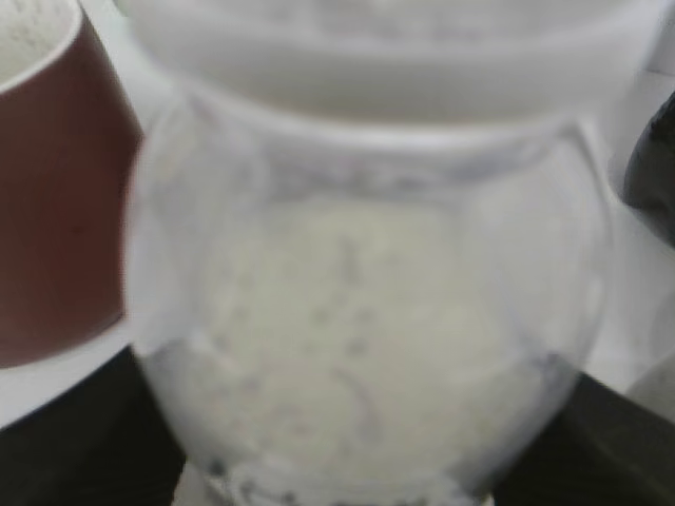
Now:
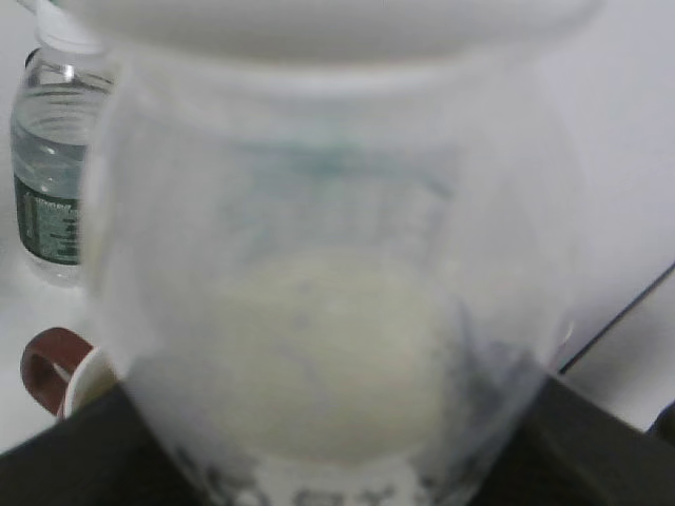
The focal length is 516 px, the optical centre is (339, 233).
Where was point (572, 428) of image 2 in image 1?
on the gripper
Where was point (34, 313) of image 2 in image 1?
out of view
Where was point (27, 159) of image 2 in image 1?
out of view
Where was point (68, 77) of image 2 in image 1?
out of view
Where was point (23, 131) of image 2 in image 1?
out of view
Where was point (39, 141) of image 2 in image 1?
out of view
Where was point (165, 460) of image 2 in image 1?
on the gripper
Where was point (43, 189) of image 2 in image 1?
out of view
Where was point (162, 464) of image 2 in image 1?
on the gripper
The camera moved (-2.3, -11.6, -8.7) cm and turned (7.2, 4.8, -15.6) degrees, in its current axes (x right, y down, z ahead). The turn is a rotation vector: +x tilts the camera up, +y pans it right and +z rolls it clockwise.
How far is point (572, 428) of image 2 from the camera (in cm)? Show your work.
Match in image 1: it moves with the camera, so can't triangulate
Depth: about 7.1 cm
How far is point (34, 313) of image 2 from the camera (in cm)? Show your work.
Match in image 1: out of view, so can't triangulate
Depth: about 29.3 cm
